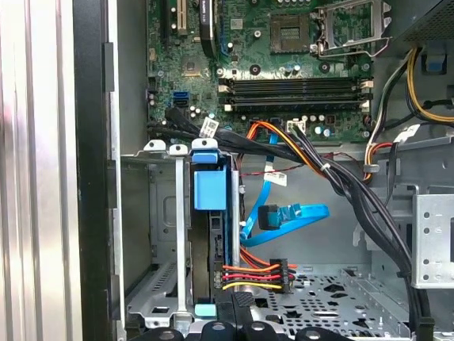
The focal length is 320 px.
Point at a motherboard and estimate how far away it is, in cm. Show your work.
Pixel: (235, 59)
Endpoints: (148, 67), (371, 67)
Size in the image = 371 - 148 = 223 px
Actual size: about 24.3 cm
Distance from the camera = focal length * actual size / size in the image = 320 * 24.3 / 223 = 34.9 cm
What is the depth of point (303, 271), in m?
0.358
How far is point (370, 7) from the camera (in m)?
0.323
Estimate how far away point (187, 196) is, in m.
0.223
